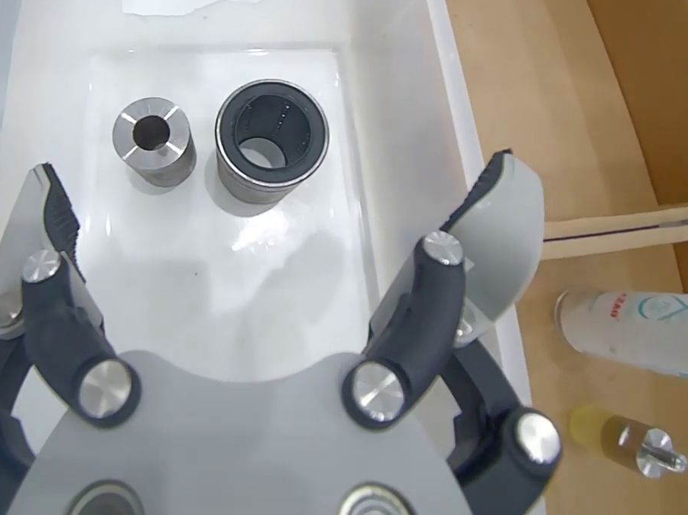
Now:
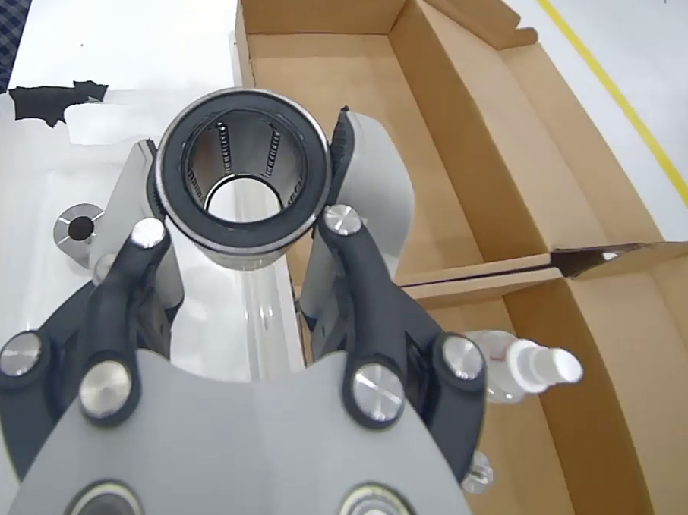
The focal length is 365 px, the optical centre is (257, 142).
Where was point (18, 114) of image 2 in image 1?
out of view
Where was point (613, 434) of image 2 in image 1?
out of view
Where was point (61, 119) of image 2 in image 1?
out of view
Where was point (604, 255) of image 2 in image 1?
out of view
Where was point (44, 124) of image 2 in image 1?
out of view
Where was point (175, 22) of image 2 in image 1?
out of view
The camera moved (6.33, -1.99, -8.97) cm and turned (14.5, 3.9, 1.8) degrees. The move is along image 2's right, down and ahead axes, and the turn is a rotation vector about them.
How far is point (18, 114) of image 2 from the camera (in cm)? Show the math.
In image 1: out of view, so can't triangulate
Depth ≈ 26.3 cm
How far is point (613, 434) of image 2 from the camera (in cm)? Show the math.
In image 1: out of view, so can't triangulate
Depth ≈ 21.8 cm
